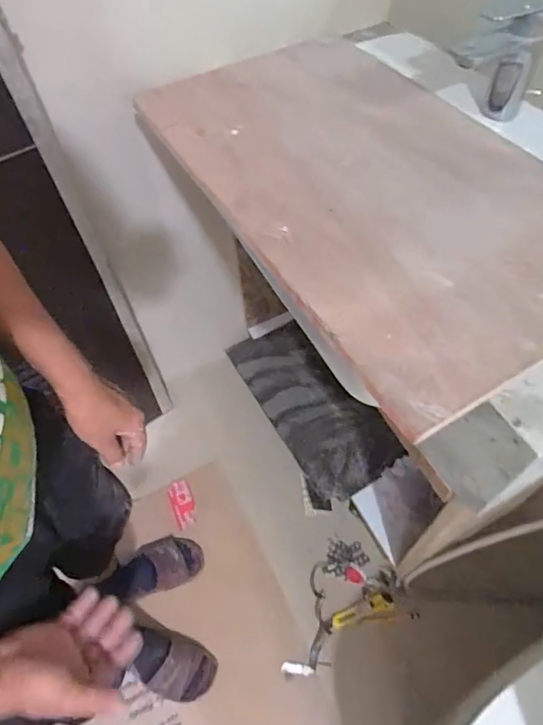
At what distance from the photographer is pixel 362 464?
118.2cm

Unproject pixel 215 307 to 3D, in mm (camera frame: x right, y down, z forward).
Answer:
(-157, -155, 1330)

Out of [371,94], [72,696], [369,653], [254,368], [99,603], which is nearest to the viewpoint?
[72,696]

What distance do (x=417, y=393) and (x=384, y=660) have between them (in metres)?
0.870

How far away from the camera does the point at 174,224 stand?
1024mm

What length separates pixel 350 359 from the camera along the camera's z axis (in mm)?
427

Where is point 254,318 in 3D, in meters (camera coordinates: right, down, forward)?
(-0.048, -0.126, 1.361)

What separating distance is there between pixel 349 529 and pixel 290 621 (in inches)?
9.38

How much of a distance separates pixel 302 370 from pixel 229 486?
0.357 meters

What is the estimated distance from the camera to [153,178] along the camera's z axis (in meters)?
0.959

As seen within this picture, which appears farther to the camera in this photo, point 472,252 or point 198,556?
point 198,556

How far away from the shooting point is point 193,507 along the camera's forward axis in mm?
1249

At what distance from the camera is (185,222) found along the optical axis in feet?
3.349

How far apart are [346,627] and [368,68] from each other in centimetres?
108.3

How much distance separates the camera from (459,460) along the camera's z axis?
0.541m

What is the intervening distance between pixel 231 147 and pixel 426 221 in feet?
0.855

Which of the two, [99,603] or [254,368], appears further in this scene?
[254,368]

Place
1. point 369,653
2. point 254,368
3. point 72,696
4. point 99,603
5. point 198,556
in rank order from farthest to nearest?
point 254,368 > point 198,556 > point 369,653 > point 99,603 > point 72,696

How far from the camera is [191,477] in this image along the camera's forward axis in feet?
4.238

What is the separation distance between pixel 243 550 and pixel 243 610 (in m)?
0.128

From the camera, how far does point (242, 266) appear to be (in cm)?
122.4

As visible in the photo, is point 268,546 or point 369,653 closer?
point 369,653

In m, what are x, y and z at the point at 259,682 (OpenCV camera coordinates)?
(-0.025, 0.664, 1.052)
